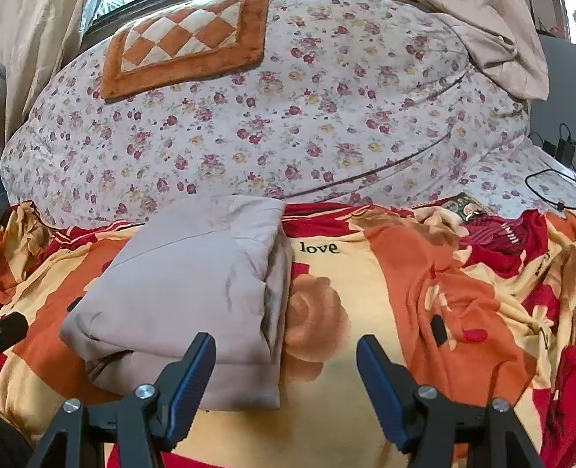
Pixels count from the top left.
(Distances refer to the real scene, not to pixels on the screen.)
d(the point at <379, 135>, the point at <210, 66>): 0.369 m.
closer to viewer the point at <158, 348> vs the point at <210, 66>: The point at <158, 348>.
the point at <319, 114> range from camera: 0.507 m.
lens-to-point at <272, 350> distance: 0.198 m.
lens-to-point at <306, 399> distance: 0.177 m.
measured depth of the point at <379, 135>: 0.490 m.
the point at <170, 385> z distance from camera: 0.072 m.
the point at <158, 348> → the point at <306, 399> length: 0.123 m.
